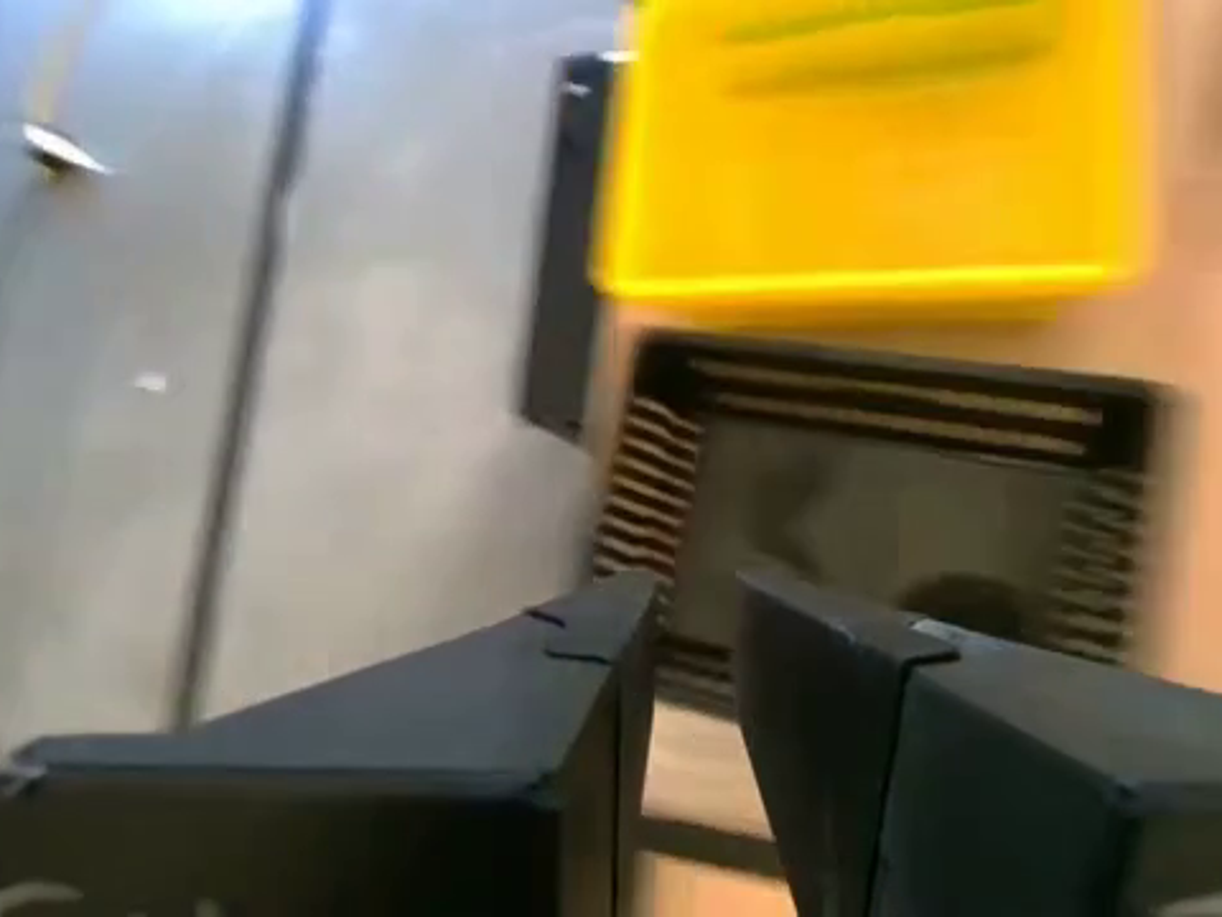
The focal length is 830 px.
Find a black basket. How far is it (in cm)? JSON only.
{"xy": [945, 431], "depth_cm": 26.8}
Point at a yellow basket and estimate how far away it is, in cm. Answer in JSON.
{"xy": [922, 187], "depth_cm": 29.9}
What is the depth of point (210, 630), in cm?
163.0
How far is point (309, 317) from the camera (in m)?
1.718
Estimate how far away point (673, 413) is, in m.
0.301
